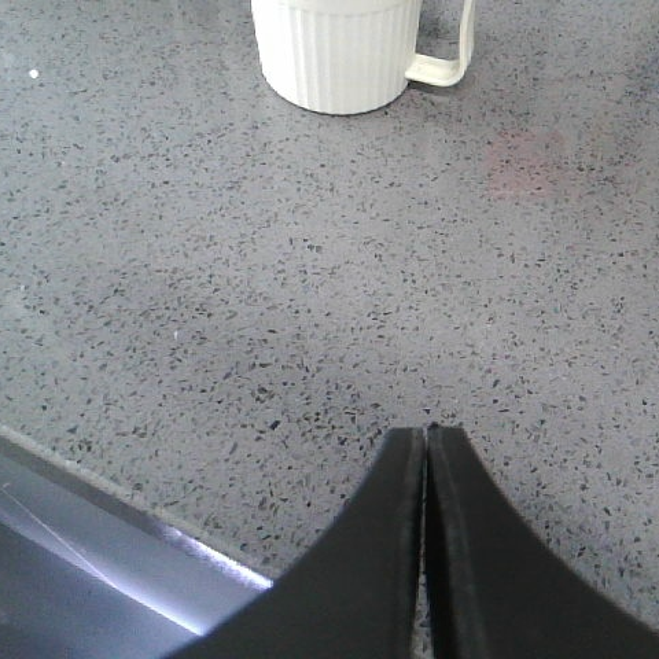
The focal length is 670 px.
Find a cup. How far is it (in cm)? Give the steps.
Location: (334, 55)
Opposite edges: (260, 56), (470, 56)
Apparent size = 470 − 260 = 210 px
Actual size ≈ 9.8 cm
Distance = focal length × actual size ÷ apparent size = 670 × 9.8 ÷ 210 = 31.3 cm
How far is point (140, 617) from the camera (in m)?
0.20
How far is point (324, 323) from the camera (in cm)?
25.9
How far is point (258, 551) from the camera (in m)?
0.21
